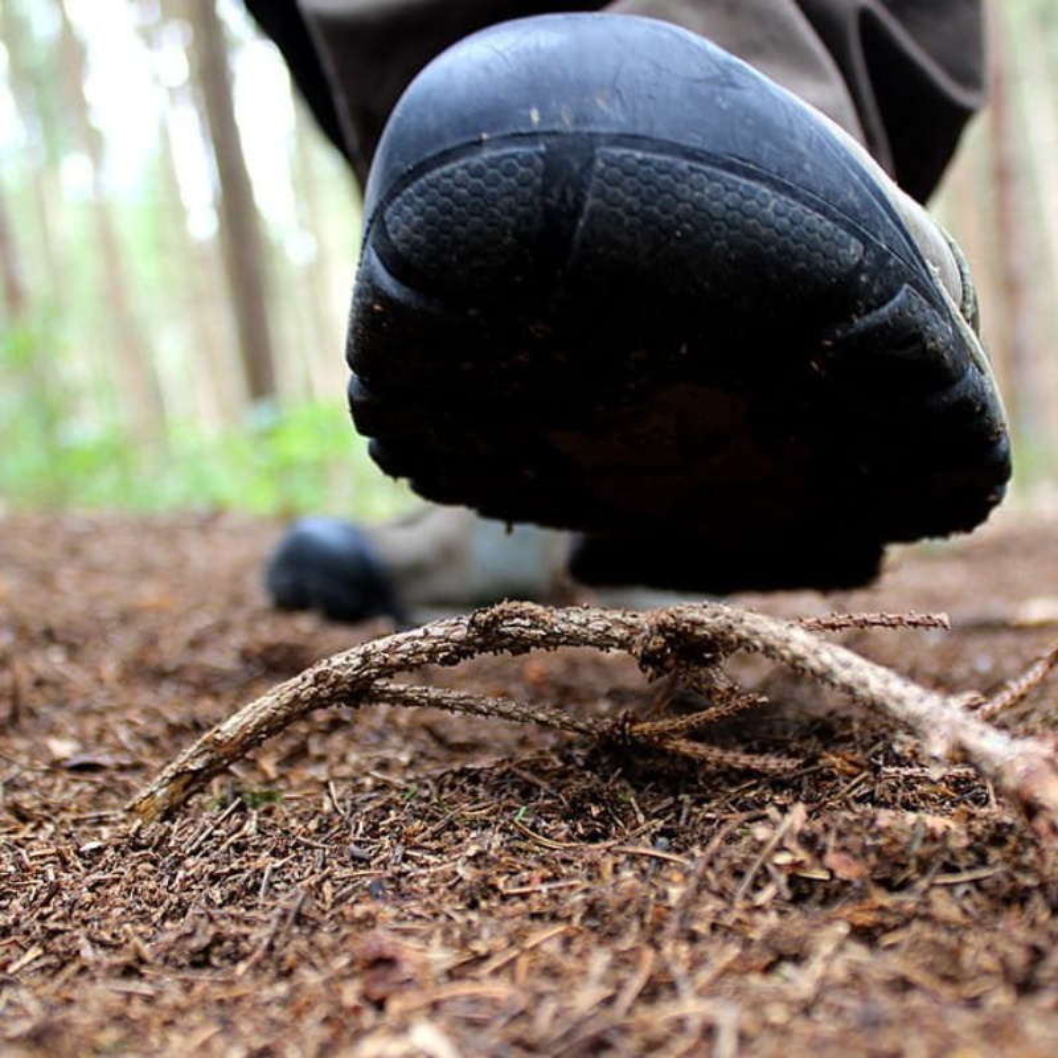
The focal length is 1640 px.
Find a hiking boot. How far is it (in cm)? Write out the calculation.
Pixel: (665, 315)
Opposite edges: (380, 151), (993, 500)
Size in the image = √((993 - 380)² + (500 - 151)²) = 705 px
Real size ≈ 12.0 cm
Distance from the camera = focal length · real size / size in the image = 1640 · 12.0 / 705 = 27.9 cm
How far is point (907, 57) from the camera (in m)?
0.301
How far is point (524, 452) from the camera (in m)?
0.291
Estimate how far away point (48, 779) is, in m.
0.288
